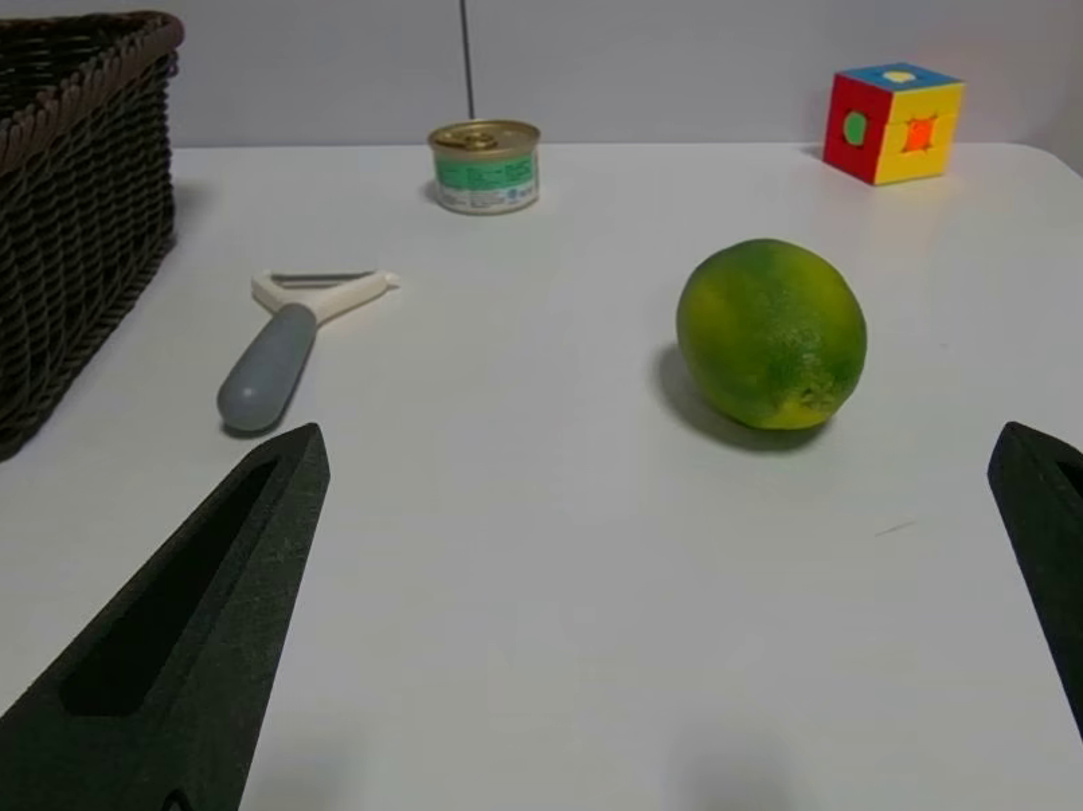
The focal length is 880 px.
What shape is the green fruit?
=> Roughly round, like a ball
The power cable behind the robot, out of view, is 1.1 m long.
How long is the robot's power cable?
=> 1.1 m
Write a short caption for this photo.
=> A robot gripper faces a white table with several household items on it.
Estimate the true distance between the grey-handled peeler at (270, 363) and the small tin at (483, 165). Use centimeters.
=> Around 20.7 centimeters.
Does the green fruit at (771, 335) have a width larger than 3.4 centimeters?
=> Yes.
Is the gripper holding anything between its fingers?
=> No, it's empty
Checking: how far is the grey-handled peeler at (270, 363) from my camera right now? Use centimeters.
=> Around 35.0 centimeters.
